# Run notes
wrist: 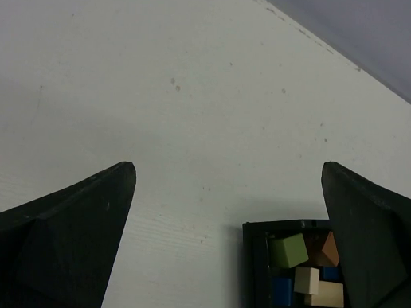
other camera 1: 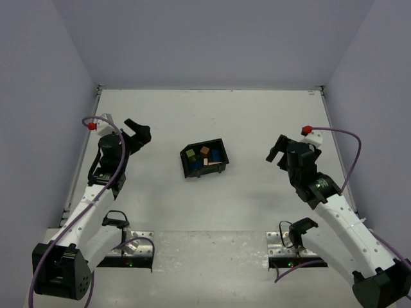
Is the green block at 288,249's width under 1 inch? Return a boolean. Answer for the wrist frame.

false

